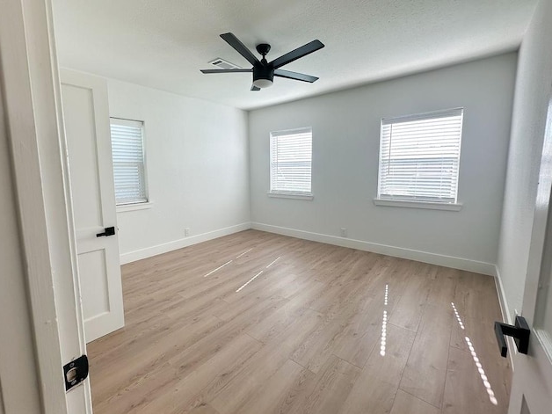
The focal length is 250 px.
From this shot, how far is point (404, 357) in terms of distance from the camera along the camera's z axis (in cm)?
184

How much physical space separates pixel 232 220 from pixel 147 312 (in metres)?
3.06

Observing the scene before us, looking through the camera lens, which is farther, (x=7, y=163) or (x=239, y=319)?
(x=239, y=319)

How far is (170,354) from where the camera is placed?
1891 mm

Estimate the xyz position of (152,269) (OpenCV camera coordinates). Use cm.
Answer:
(-170, 86, 350)

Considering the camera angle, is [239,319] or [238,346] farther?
[239,319]

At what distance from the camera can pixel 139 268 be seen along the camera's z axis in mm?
3536

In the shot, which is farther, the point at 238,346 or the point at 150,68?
the point at 150,68

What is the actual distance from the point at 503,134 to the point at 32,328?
4.07 meters

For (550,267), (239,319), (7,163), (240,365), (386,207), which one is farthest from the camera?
(386,207)

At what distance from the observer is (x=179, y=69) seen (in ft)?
10.4

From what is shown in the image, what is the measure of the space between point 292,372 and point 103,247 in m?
1.75

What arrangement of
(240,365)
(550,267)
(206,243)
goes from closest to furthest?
(550,267)
(240,365)
(206,243)

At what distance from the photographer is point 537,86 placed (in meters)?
1.78

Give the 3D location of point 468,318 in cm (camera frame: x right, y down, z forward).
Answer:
(174, 101, 228)

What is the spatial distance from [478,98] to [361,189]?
180 cm

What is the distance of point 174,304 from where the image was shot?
2579 mm

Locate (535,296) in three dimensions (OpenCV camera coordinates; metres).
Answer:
(0.66, 0.23, 0.64)

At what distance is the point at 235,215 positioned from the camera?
546cm

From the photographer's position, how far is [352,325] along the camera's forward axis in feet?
7.25

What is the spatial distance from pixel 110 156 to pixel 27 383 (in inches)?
80.7

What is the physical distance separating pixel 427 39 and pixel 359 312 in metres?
2.78

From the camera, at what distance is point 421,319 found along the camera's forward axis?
2284 millimetres
